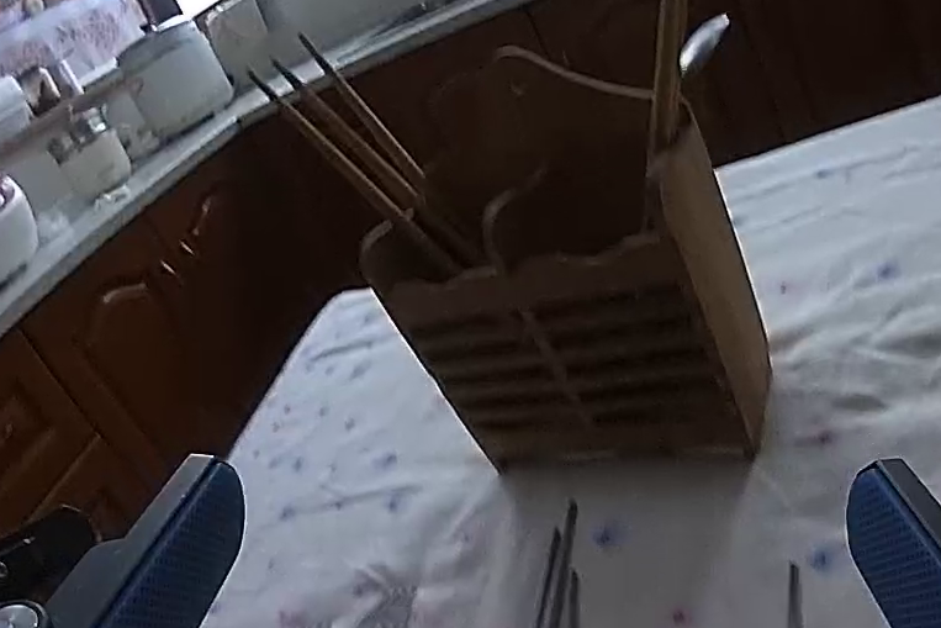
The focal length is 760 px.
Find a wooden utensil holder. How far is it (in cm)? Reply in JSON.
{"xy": [609, 326], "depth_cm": 27.7}
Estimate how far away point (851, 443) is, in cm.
26.8
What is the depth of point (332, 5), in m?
1.800
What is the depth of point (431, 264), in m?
0.326
